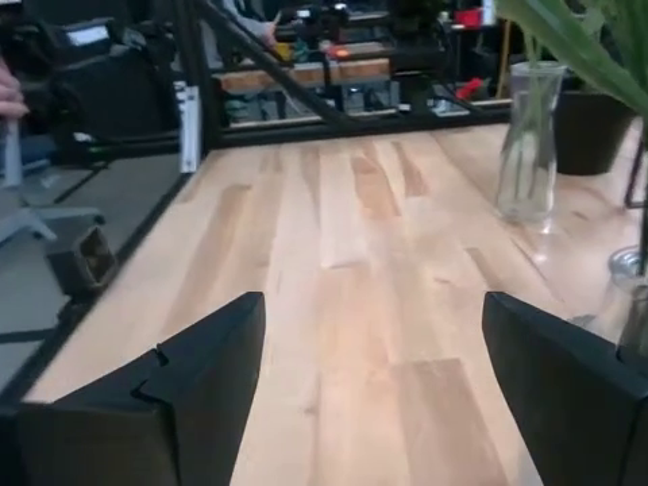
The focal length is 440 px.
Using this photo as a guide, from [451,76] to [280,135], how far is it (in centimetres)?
30.5

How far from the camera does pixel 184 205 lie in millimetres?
549

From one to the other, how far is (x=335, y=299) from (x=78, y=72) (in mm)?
664

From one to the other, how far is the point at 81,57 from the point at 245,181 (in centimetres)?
41.0

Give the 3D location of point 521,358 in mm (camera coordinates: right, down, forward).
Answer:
(40, 23, 88)

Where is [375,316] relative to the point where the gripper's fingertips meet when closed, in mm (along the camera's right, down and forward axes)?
(23, 36, 213)

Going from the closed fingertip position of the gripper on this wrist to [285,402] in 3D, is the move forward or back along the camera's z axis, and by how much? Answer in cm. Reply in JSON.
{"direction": "forward", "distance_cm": 15.1}

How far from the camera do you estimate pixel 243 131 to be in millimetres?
777

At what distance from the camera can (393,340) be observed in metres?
0.298

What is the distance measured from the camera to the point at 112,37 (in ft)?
2.679

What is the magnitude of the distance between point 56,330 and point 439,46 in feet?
2.094

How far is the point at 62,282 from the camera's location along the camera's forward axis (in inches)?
14.32

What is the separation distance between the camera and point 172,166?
27.64 inches

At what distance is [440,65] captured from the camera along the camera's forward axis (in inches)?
27.35

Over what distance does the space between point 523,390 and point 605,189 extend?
0.479 meters

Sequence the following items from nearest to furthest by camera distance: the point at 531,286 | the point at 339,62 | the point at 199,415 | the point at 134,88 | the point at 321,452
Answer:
1. the point at 199,415
2. the point at 321,452
3. the point at 531,286
4. the point at 134,88
5. the point at 339,62

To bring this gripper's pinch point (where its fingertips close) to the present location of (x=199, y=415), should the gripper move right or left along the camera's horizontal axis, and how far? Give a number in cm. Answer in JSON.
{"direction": "left", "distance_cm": 3.5}

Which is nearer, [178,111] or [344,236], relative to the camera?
[344,236]

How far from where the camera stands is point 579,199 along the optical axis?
458 mm

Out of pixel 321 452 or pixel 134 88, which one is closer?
pixel 321 452

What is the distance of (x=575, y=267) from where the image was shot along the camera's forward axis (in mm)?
349

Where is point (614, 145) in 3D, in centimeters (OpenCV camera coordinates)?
(33.4, -11.3, 48.6)

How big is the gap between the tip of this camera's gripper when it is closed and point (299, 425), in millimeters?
162

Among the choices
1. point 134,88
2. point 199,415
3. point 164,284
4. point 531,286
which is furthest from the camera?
point 134,88

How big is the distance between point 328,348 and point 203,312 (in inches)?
4.38

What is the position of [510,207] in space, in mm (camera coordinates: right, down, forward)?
(189, -36, 436)

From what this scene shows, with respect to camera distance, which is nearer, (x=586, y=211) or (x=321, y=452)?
(x=321, y=452)
